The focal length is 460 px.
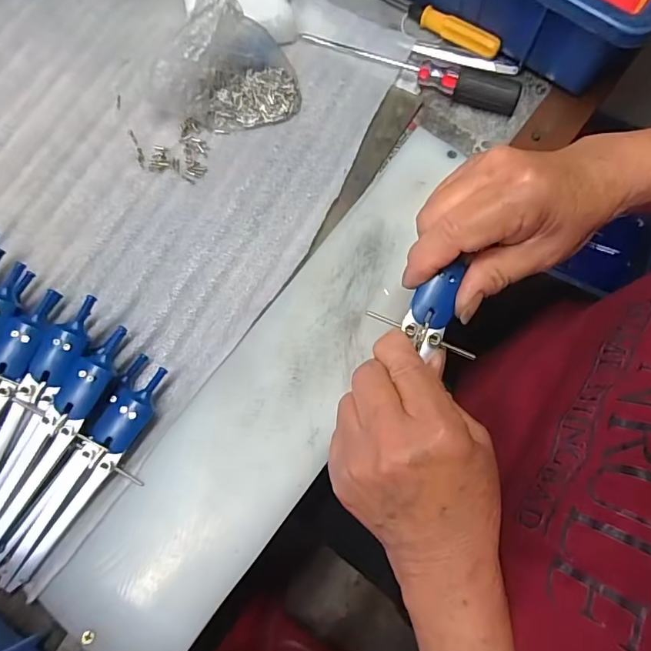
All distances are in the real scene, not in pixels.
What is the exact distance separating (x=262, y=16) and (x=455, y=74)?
15.3cm

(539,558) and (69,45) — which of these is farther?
(69,45)

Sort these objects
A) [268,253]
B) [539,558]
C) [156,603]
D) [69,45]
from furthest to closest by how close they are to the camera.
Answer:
1. [69,45]
2. [268,253]
3. [156,603]
4. [539,558]

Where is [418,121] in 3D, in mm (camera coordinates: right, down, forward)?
(74, -161, 369)

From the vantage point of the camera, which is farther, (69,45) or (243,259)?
(69,45)

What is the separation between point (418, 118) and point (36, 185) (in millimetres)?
287

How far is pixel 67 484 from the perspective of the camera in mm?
277

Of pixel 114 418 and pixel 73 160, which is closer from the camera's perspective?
pixel 114 418

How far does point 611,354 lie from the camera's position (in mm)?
220

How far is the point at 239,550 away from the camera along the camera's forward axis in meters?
0.273

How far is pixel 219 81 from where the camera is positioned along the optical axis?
0.363 m

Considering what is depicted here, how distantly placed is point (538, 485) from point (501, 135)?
27.4 centimetres

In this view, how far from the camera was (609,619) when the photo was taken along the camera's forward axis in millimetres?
158

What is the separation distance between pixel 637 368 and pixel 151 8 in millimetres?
438

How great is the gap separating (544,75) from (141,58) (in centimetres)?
32.0

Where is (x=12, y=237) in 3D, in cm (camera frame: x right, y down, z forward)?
(-21.4, -6.0, 33.7)

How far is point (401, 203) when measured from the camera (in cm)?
33.9

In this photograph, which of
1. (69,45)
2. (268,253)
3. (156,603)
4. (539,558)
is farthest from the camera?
(69,45)

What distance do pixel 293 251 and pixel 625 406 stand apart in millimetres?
222

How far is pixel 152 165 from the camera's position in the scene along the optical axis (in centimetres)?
35.5

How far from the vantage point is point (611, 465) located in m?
0.188

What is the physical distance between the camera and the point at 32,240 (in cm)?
33.7

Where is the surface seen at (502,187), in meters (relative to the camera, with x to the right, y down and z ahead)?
(0.078, -0.060, 0.201)
